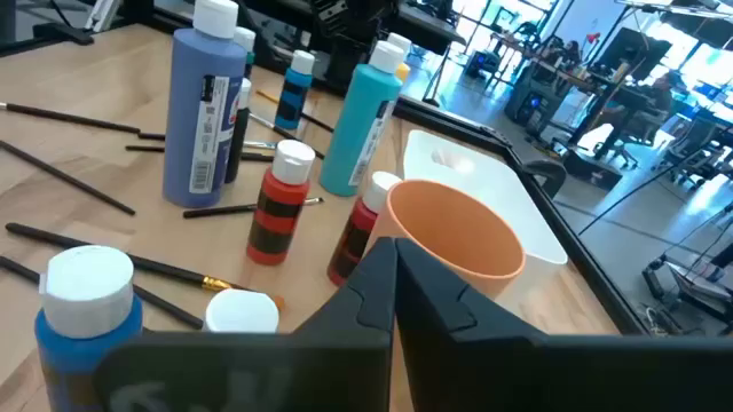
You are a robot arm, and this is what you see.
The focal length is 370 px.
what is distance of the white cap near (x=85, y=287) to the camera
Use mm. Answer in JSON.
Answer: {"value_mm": 125}
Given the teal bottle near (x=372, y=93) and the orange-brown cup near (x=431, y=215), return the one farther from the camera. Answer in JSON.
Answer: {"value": "teal bottle"}
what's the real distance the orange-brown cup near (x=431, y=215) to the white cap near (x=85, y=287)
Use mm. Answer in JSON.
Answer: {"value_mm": 164}
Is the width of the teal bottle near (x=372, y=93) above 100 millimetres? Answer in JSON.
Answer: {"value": false}
